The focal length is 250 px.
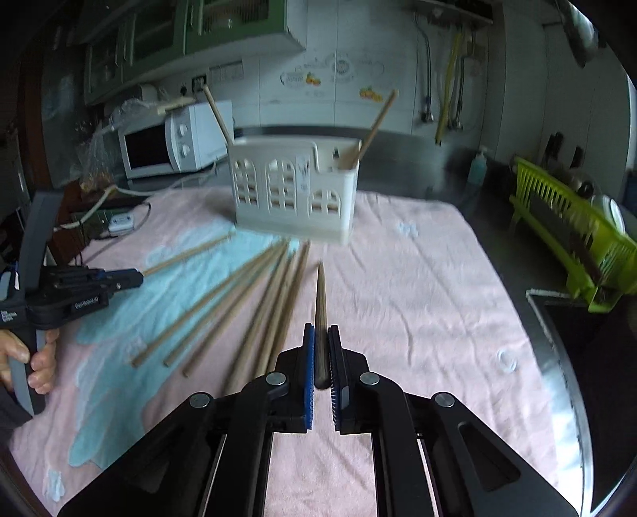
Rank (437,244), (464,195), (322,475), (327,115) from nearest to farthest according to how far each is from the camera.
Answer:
(322,475), (437,244), (464,195), (327,115)

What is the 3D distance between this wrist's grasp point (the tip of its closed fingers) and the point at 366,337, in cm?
11.3

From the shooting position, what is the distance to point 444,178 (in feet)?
2.517

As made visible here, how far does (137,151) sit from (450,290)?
43.99 inches

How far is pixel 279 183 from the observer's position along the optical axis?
0.321 metres

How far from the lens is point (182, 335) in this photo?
220mm

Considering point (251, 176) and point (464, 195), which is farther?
point (464, 195)

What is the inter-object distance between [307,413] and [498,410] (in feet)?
0.678

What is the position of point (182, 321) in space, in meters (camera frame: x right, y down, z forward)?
(-0.147, 0.055, 0.233)

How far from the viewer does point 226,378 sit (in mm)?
189

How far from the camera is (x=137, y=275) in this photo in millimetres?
219

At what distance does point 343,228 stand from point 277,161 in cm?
13.1

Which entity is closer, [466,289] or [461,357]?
[461,357]

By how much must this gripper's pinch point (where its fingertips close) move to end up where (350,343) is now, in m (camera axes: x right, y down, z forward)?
(0.030, 0.032, 0.093)

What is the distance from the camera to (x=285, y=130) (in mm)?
941

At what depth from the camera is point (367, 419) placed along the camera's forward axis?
0.065m

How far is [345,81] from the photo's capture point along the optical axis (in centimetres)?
77.5

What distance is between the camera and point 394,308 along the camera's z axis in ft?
0.845

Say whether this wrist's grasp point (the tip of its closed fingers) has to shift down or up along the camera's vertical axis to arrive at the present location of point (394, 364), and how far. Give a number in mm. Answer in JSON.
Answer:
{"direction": "down", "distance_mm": 49}

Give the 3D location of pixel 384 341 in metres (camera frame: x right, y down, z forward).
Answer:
(0.064, 0.068, 0.224)

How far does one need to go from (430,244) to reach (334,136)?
0.780m

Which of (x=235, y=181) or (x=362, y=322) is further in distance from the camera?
(x=235, y=181)

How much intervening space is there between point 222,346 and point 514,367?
0.306m

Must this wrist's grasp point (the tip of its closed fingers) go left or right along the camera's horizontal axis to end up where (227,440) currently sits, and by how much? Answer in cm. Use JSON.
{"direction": "left", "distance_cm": 2.5}

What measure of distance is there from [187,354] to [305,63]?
42.53 inches

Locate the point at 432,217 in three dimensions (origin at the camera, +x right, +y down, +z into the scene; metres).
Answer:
(0.226, -0.104, 0.441)

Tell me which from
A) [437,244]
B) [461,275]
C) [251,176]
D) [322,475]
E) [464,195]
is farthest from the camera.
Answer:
[464,195]
